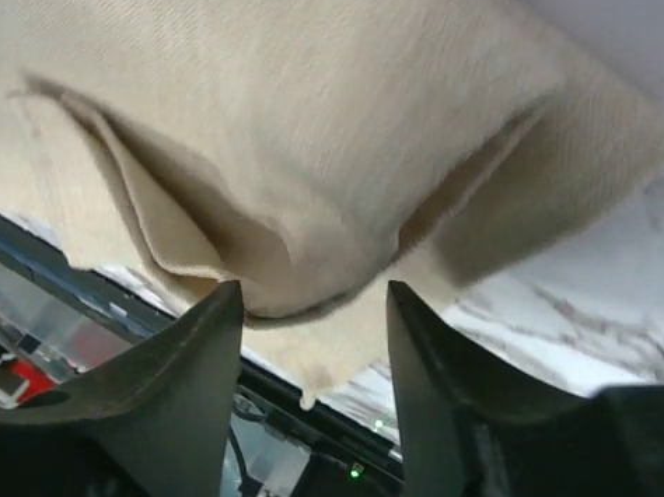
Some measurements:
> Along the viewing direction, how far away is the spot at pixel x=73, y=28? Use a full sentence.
In this image, the depth of the spot at pixel x=73, y=28 is roughly 0.147 metres.
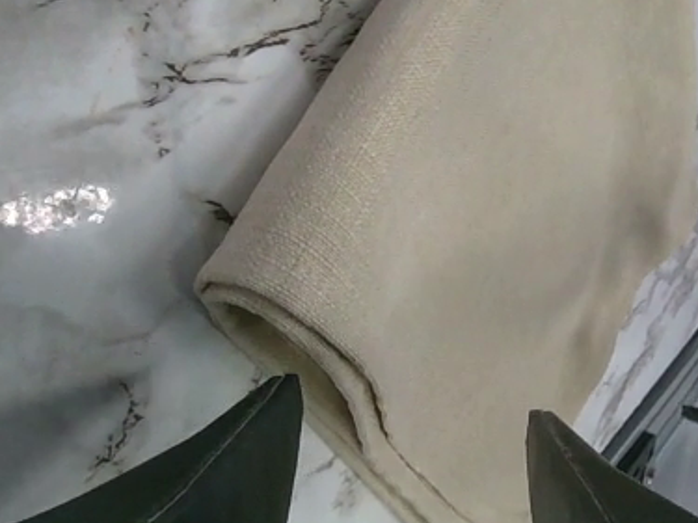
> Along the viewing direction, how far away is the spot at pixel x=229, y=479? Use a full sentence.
In this image, the depth of the spot at pixel x=229, y=479 is roughly 0.104 metres.
